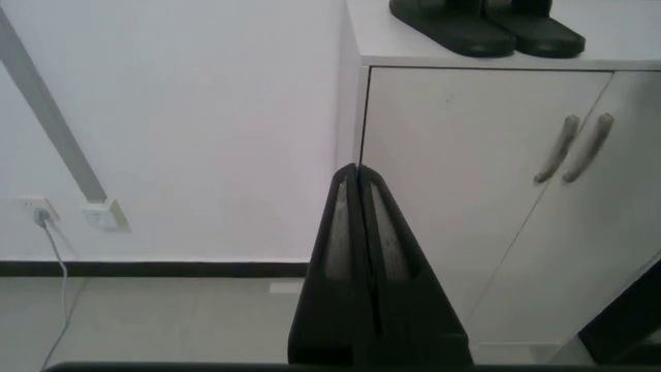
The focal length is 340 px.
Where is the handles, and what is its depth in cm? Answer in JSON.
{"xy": [556, 150], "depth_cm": 38.6}
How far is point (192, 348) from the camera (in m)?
0.82
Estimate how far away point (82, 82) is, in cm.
59.8
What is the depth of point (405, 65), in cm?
31.8
